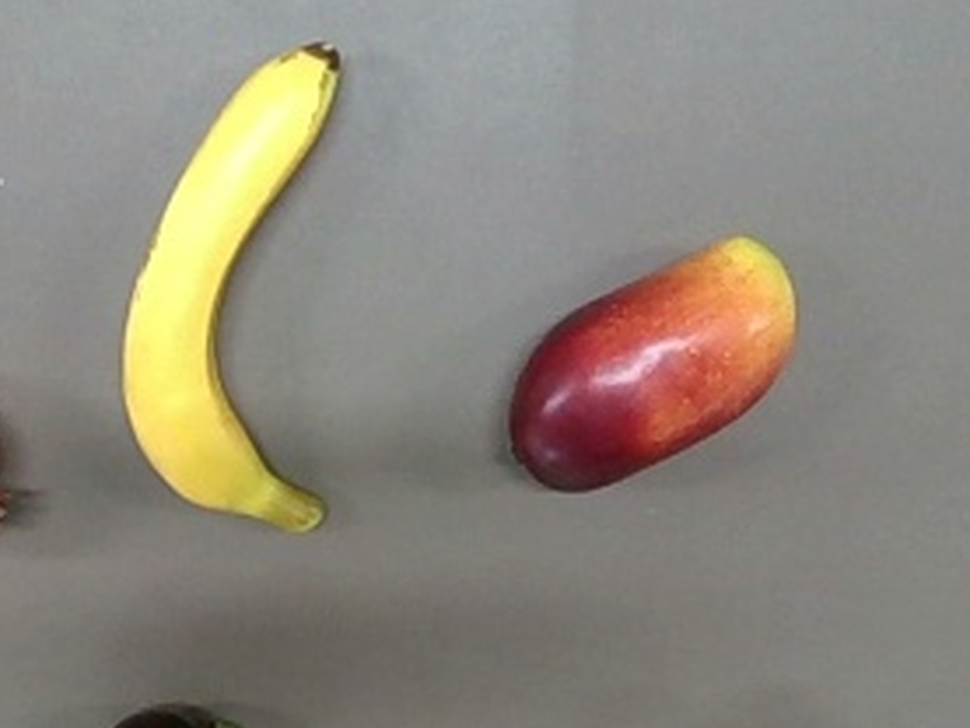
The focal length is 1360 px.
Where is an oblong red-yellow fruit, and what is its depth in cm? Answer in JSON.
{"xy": [663, 358], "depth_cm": 49.1}
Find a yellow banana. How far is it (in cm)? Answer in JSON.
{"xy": [190, 428], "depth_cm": 52.3}
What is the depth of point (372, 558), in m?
0.562
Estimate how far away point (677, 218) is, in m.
0.536
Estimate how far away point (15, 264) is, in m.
0.547
